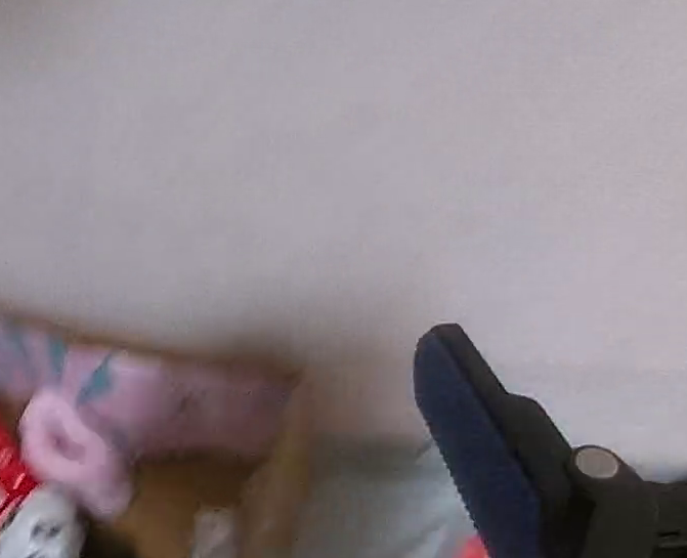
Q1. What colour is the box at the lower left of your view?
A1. The box is brown.

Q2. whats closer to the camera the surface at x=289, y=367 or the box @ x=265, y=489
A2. The box @ x=265, y=489.

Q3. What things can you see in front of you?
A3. I can see a brown box with a pink item with teal markings, a red item and some whitish items in or by it, a pale wall or surface, a greyish item beside the box, and part of my dark gripper.

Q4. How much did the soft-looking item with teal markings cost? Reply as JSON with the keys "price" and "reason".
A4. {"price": null, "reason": "I can't tell what it cost from the photo."}

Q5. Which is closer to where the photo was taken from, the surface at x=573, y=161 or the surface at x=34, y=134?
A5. The surface at x=573, y=161.

